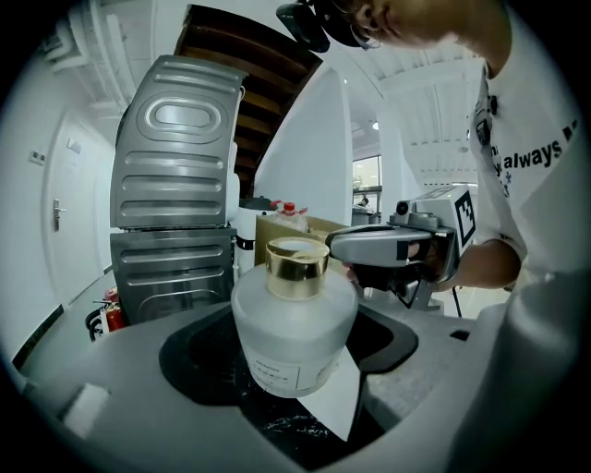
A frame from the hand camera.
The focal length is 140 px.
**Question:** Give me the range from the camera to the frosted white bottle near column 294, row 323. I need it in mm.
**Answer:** 46

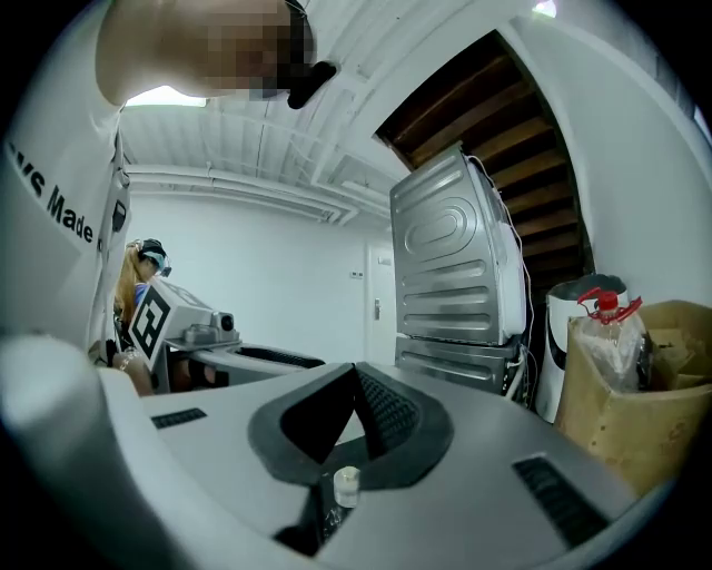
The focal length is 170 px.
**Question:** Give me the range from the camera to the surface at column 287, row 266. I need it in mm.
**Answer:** 1944

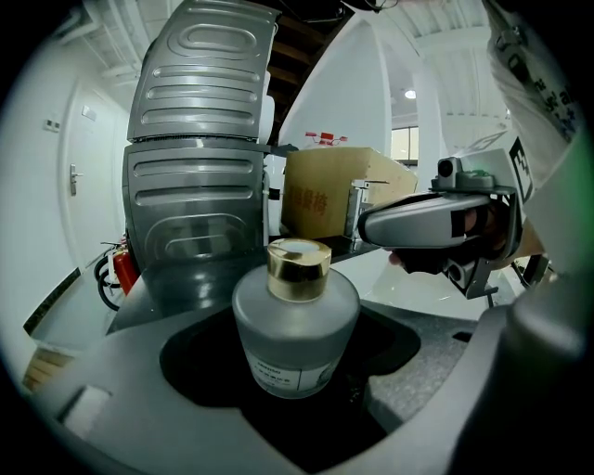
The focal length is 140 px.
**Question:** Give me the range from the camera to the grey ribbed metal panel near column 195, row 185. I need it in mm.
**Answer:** 387

